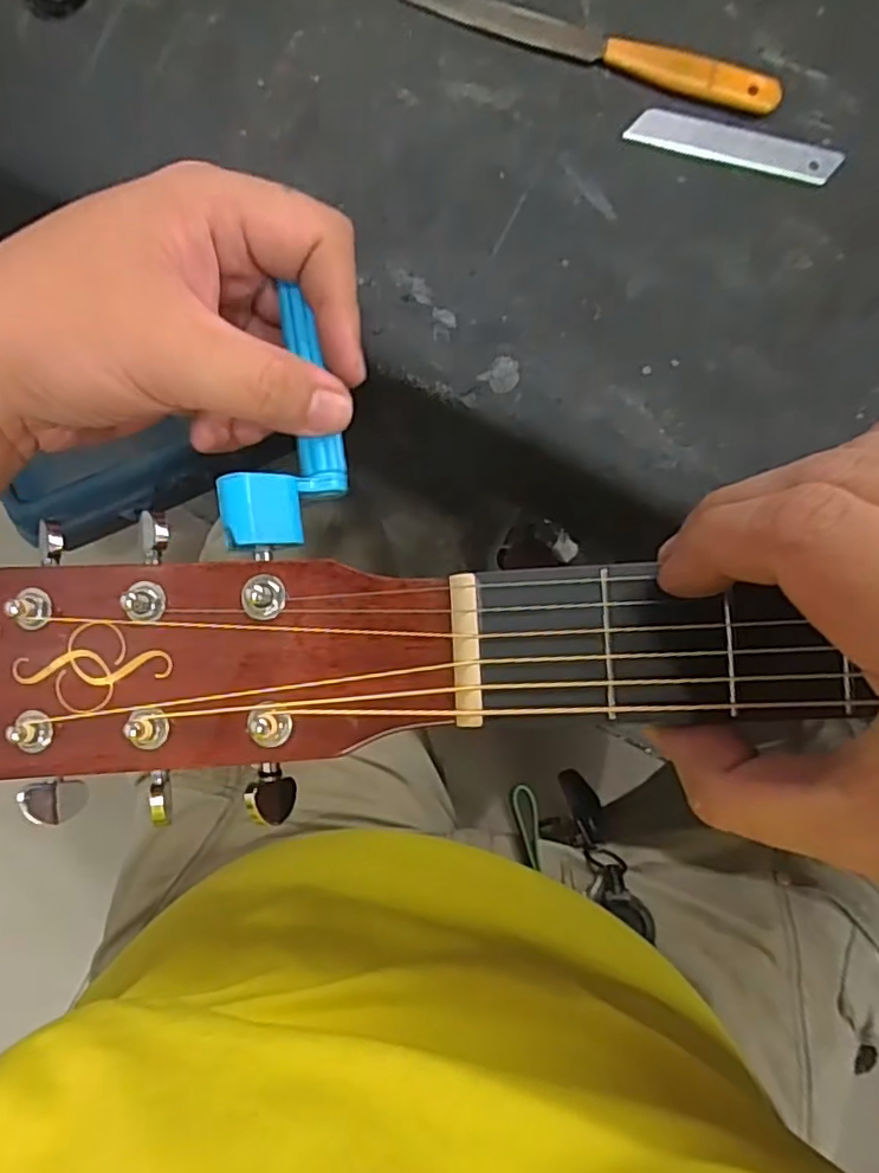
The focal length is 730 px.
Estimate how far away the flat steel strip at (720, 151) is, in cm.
35.3
